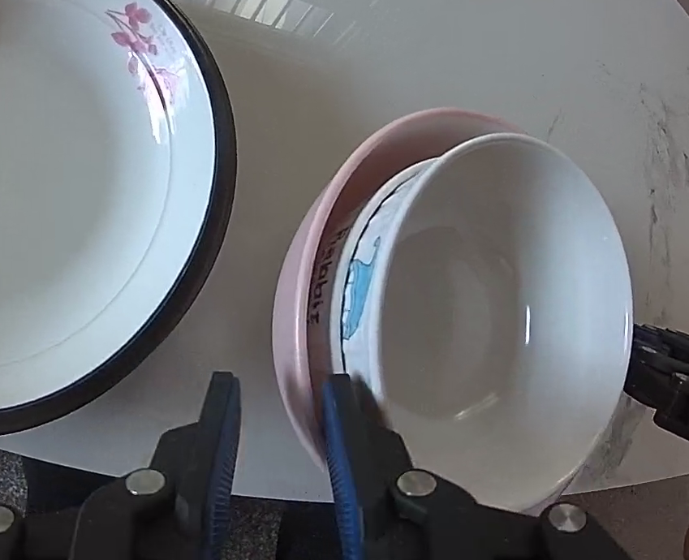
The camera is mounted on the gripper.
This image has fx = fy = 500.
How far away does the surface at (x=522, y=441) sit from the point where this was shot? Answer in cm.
Around 16.9 cm.
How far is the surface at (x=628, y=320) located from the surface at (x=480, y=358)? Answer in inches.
I'd say 2.4 in.
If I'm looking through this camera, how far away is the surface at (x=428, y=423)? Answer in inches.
The depth is 7.0 in.
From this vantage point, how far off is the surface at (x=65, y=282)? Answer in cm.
Estimated at 15.6 cm.
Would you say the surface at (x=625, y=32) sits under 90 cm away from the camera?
yes
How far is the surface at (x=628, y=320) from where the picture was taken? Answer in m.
Somewhere near 0.168 m.
